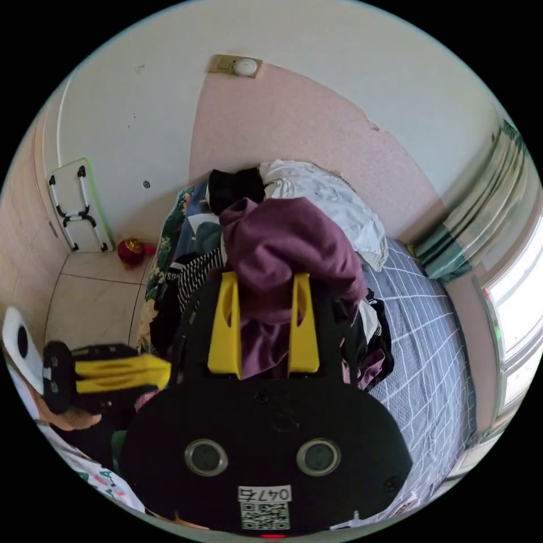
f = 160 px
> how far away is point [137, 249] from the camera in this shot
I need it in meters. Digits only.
0.726
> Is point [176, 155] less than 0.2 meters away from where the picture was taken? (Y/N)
N
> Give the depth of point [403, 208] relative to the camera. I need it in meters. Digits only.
0.903
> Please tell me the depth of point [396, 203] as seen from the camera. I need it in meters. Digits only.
0.869
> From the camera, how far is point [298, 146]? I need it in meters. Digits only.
0.573
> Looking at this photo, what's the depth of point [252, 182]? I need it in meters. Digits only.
0.563
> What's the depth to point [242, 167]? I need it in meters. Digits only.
0.619
